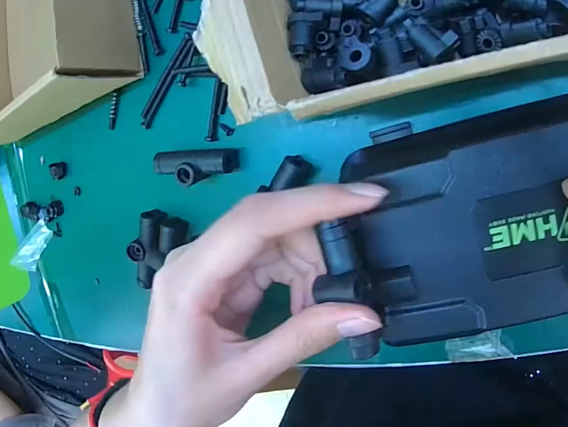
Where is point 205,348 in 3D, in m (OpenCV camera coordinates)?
(-0.030, 0.052, 0.149)

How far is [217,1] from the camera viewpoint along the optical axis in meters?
0.148

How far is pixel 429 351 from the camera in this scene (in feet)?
0.683

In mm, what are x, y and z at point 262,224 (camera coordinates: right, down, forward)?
(-7, 4, 139)

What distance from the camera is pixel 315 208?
138 millimetres

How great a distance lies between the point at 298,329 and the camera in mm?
149

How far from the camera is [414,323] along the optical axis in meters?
0.172

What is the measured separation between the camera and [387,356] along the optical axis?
0.217m

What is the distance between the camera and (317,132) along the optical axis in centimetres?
20.4

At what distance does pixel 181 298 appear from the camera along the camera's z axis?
0.142 m

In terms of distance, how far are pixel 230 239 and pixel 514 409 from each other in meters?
0.260

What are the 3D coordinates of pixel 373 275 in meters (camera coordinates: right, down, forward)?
(0.040, 0.027, 0.176)

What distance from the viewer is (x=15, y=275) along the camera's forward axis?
0.326 metres
